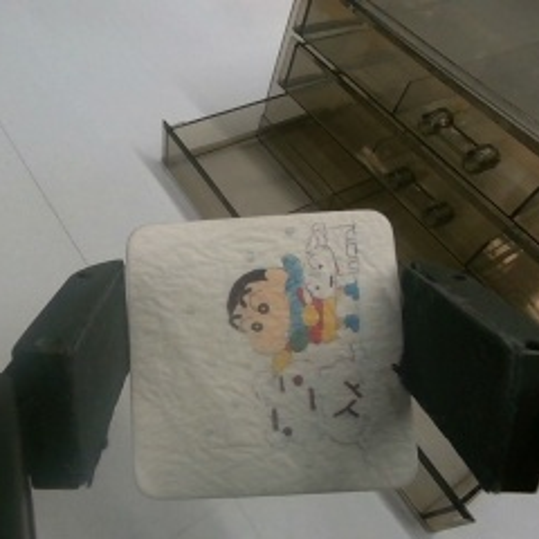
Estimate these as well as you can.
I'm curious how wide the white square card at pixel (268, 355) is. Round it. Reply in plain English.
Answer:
About 5 cm, judging by the image.
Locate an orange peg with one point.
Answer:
I can't answer that: there isn't an orange peg in the photo.
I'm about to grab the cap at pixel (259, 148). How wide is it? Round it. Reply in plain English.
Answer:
I can't see the cap here.
